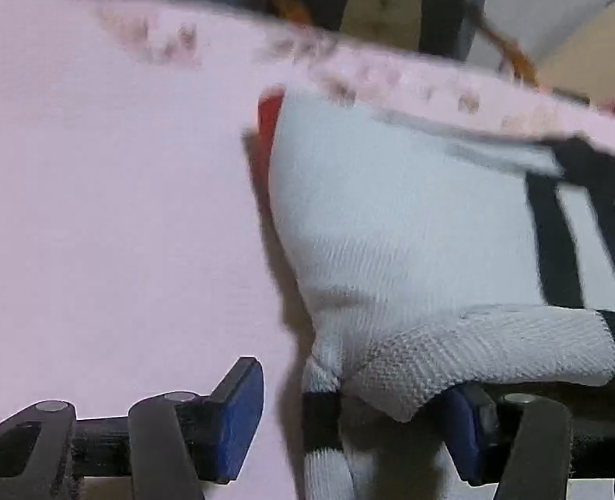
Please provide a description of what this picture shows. The picture shows a pale knitted item with black stripes lying on a pink surface with a floral border, with two dark gripper fingers with blue inner pads visible at the bottom.
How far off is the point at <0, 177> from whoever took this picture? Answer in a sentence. The point at <0, 177> lies at roughly 223 mm from the camera.
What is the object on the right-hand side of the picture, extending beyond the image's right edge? It is a piece of knitted fabric, apparently a garment, in pale grey or white with black stripes.
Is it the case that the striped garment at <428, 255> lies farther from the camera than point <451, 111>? no
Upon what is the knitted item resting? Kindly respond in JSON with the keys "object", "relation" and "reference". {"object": "knitted item", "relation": "on", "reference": "pink surface"}
